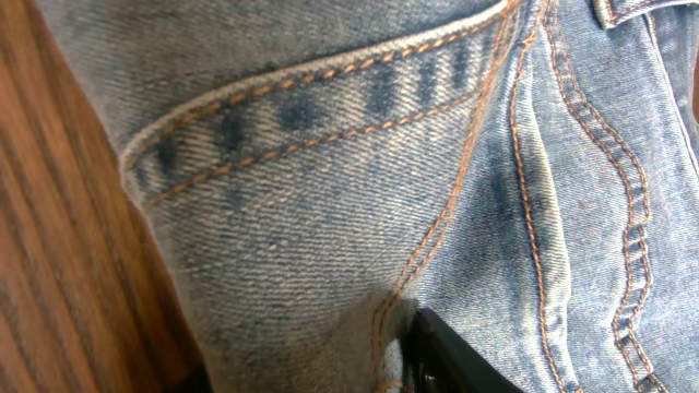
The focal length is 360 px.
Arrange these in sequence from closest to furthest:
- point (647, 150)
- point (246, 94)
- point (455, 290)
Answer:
point (246, 94) → point (455, 290) → point (647, 150)

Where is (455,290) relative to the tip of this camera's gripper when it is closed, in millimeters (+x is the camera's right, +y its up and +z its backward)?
(34, 4, -17)

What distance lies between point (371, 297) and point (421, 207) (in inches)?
0.99

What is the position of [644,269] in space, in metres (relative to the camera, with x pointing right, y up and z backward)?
(0.126, -0.031, -0.150)

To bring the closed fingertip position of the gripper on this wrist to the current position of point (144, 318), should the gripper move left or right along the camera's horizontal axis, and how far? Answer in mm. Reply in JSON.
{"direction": "left", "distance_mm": 47}

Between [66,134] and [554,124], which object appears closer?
[66,134]

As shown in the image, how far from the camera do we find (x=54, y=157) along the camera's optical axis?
0.242 ft

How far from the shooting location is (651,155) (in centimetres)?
14.9

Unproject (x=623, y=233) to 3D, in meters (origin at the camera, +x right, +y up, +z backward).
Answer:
(0.112, -0.015, -0.145)

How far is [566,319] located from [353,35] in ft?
0.421

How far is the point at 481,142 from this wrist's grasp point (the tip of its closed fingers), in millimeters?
70

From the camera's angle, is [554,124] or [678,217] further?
[678,217]

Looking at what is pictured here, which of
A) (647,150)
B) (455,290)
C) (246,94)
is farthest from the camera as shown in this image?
(647,150)

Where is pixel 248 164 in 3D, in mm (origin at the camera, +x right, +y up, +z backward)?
(-19, 6, -66)

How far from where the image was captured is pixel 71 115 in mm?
75

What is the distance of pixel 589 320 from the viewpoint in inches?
5.50

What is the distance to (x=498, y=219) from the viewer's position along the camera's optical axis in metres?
0.119

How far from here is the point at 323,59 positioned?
70 millimetres

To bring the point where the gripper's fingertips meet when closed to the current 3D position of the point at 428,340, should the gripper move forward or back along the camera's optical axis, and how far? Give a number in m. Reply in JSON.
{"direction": "back", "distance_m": 0.018}

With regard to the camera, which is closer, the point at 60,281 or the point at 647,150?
the point at 60,281

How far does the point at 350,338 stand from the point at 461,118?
6.1cm

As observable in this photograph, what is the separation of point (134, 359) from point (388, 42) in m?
0.091

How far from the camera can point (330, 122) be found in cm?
7.2

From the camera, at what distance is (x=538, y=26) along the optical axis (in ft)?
0.397

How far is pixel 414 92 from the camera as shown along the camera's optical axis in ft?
0.265

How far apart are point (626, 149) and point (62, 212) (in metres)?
0.189
